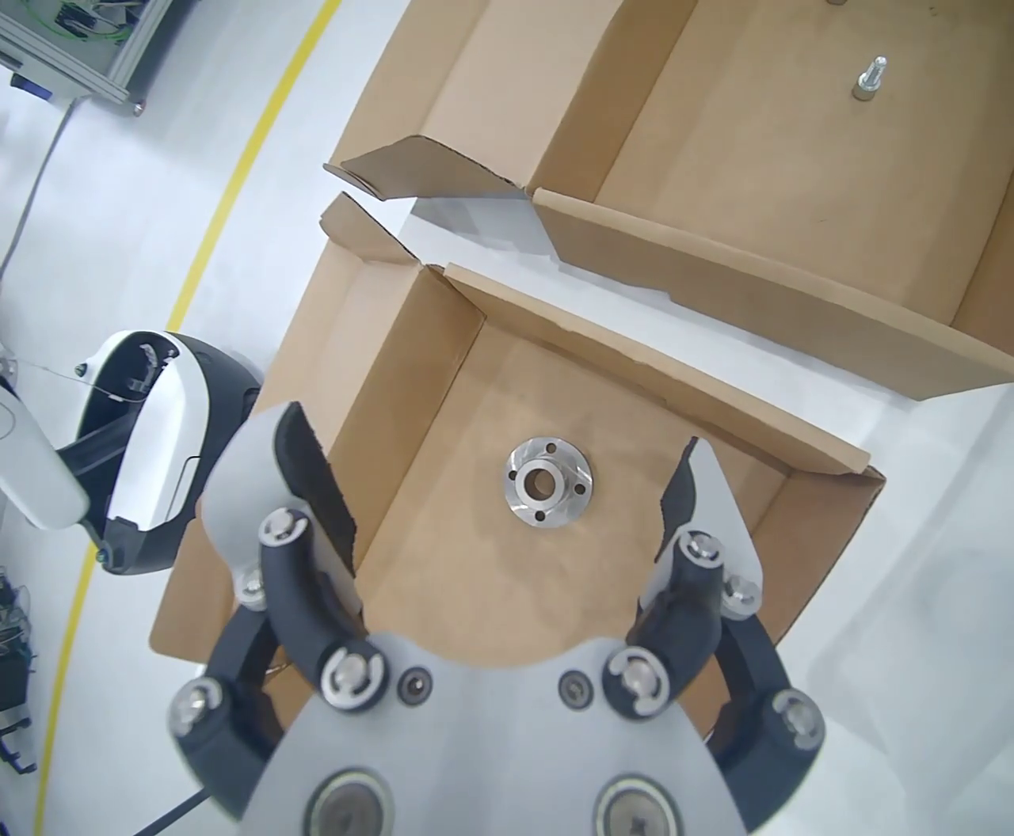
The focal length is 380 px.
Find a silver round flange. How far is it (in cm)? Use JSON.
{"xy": [547, 477], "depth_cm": 23.4}
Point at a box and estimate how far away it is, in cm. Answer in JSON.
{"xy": [699, 152], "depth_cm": 21.8}
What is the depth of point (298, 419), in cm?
9.8
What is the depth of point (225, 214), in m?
1.454
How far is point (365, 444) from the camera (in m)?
0.242
